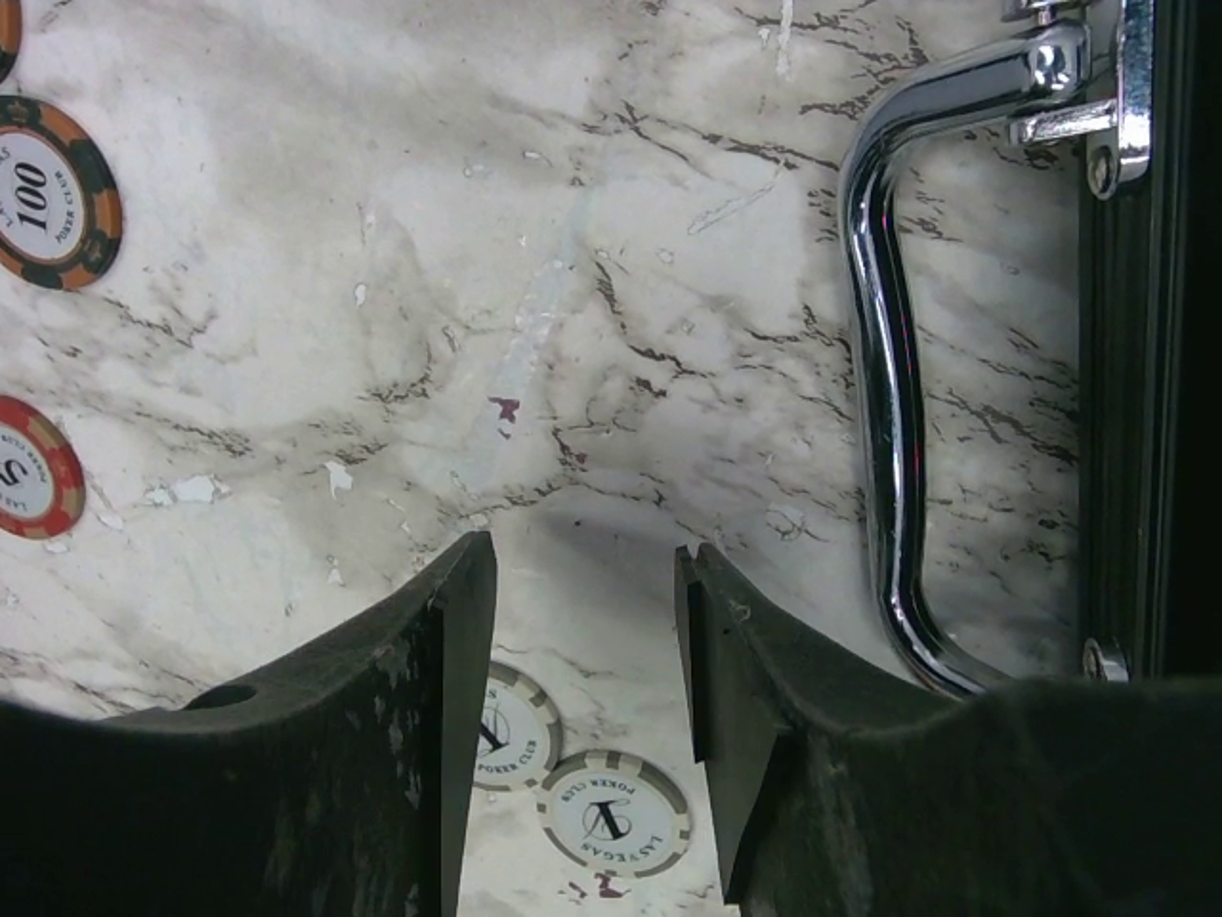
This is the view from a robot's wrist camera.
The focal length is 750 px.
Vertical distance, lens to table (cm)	14.3
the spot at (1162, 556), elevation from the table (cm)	3.5
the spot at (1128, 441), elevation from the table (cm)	3.1
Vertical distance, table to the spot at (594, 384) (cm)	0.0
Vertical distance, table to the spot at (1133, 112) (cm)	3.5
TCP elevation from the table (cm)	1.6
